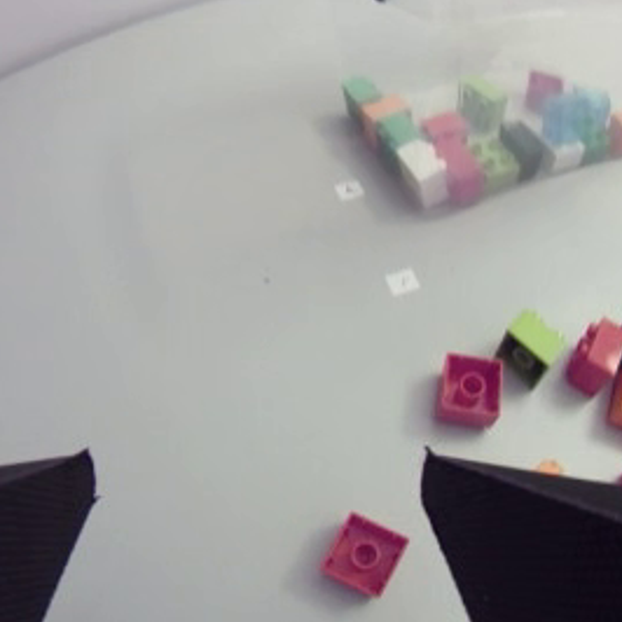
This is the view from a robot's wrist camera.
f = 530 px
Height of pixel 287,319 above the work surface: 0mm.
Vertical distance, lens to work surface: 275mm.
